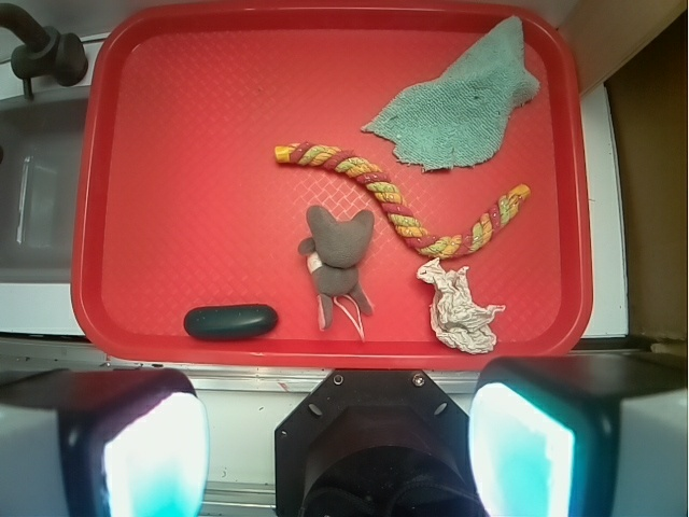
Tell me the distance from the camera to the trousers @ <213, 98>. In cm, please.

I can't find the trousers in this picture.

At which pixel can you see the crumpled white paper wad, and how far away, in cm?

<462, 307>, 24.8 centimeters

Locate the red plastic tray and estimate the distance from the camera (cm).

<163, 163>, 29.3 centimeters

